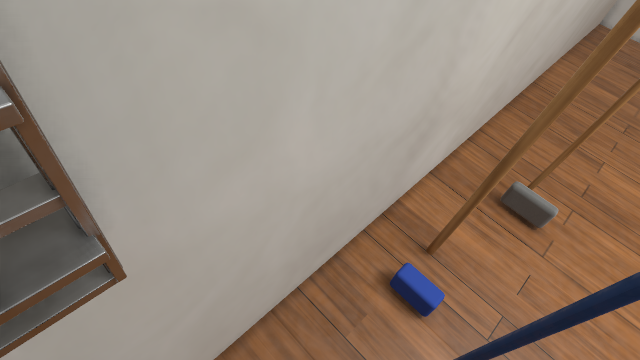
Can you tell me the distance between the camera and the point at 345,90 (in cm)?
70.7

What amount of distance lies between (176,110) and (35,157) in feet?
0.602

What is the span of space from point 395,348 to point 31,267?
1232 millimetres

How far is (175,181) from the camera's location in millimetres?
518

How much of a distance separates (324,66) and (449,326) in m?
1.182

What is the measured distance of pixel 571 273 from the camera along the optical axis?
5.340ft

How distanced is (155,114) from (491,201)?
5.720 ft

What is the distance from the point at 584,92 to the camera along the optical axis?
2.576 metres

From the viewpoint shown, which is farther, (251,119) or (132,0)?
(251,119)

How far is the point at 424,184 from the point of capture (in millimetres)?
1830

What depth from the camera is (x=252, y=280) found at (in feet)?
3.293

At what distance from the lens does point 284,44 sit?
1.647 feet

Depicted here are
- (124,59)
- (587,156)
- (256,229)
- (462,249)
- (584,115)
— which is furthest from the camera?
(584,115)

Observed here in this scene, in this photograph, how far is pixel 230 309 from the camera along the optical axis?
1024mm

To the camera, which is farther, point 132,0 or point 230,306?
point 230,306

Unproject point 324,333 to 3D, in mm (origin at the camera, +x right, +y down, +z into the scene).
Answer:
(16, 541, 1319)

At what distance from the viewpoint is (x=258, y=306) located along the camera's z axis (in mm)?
1202

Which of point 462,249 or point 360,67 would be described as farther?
point 462,249

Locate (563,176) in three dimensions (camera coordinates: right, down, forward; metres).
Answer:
(1.308, -0.019, 2.011)

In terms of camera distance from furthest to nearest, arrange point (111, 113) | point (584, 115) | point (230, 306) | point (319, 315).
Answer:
point (584, 115), point (319, 315), point (230, 306), point (111, 113)

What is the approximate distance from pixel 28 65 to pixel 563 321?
34.73 inches

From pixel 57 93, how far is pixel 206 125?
0.182m

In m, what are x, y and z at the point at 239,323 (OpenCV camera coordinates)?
(-0.251, 0.448, 1.169)
